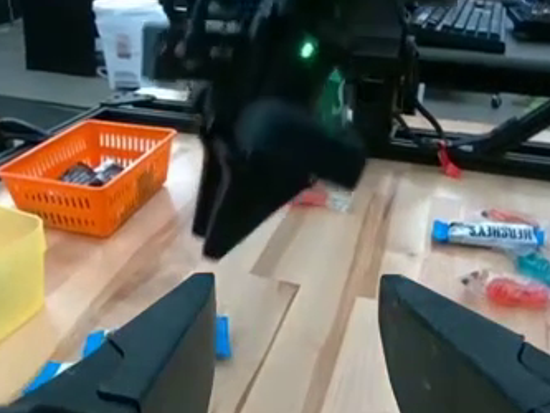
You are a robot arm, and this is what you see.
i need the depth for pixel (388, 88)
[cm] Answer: 61.4
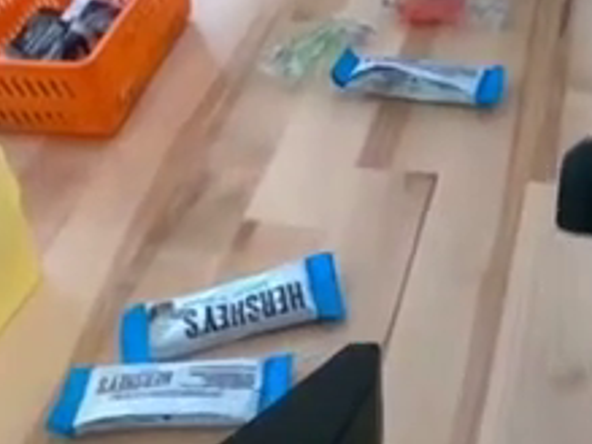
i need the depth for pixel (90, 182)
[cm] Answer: 46.6
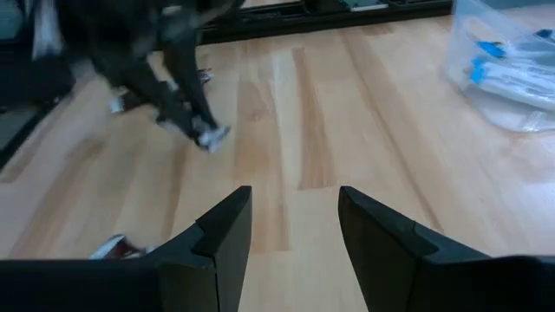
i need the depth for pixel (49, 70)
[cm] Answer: 16.8
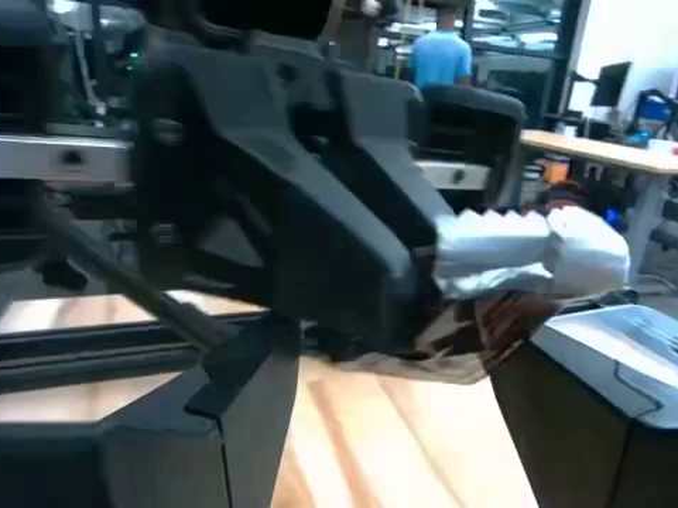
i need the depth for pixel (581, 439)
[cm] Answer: 7.0
